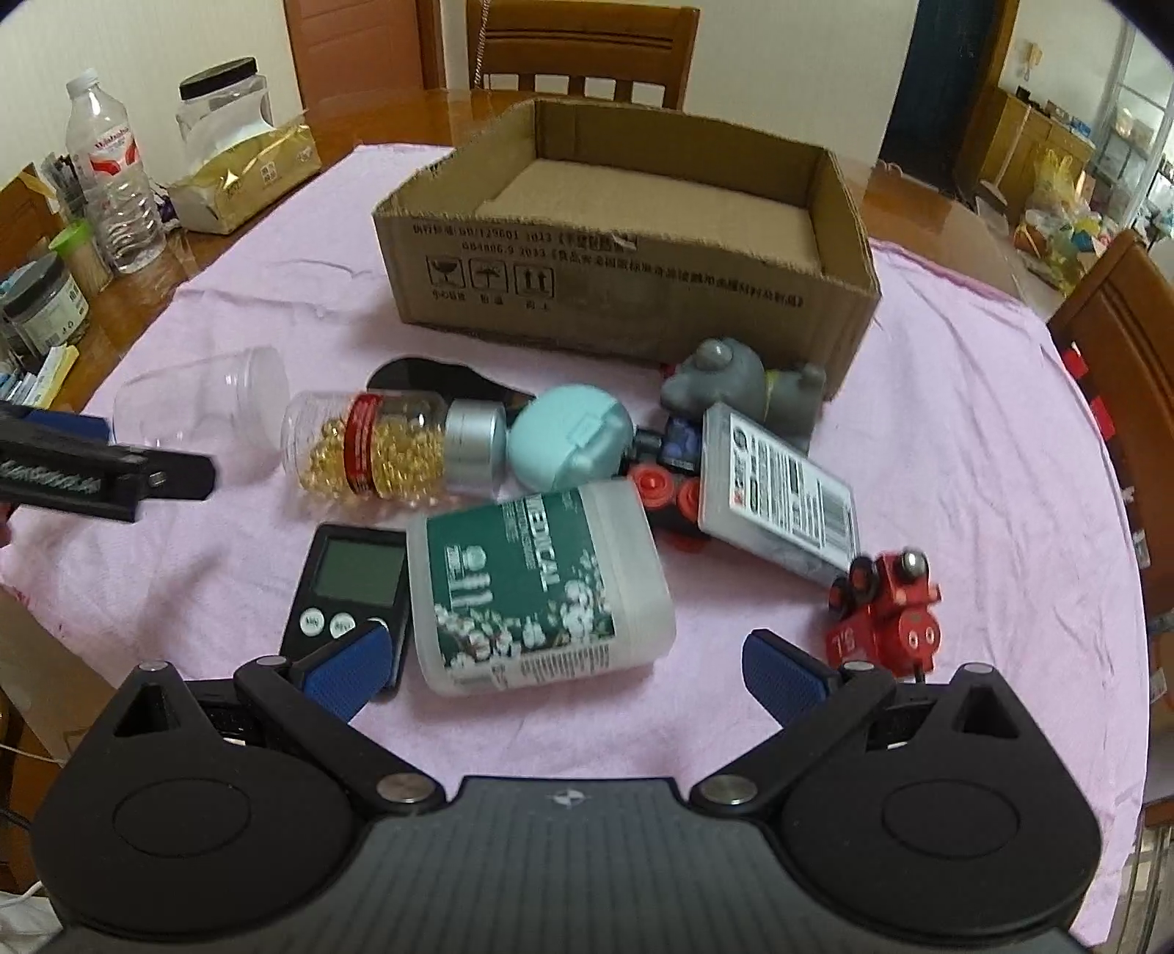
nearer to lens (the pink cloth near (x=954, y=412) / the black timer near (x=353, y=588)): The black timer.
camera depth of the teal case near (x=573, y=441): 9 in.
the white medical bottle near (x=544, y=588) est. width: 3 in.
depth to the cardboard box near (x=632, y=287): 9 in.
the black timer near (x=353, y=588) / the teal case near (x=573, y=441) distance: 4 in.
